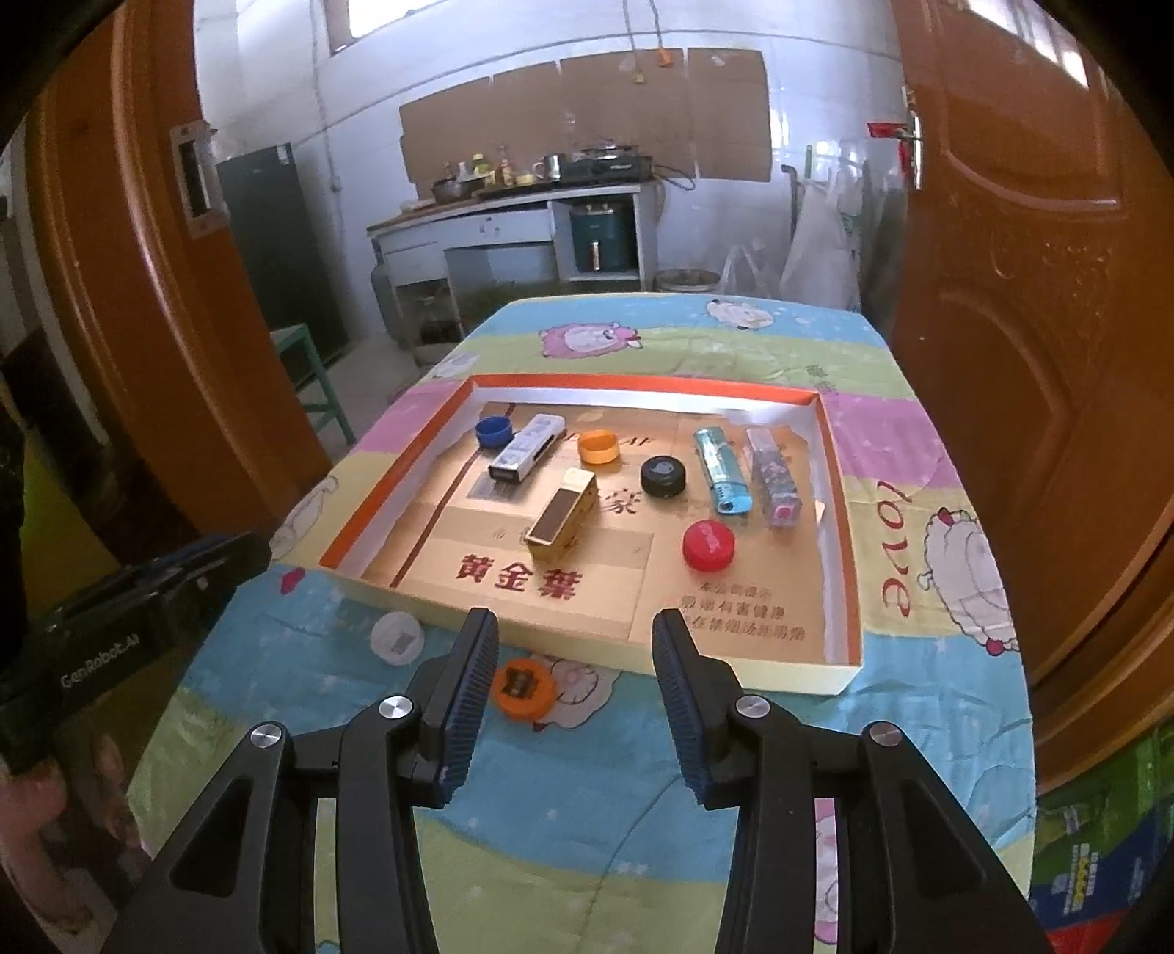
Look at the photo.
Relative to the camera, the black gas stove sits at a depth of 1.248 metres.
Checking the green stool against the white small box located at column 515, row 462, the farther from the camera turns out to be the green stool.
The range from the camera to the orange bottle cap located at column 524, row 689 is 0.198 metres.
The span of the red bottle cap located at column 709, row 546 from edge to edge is 0.029 metres.
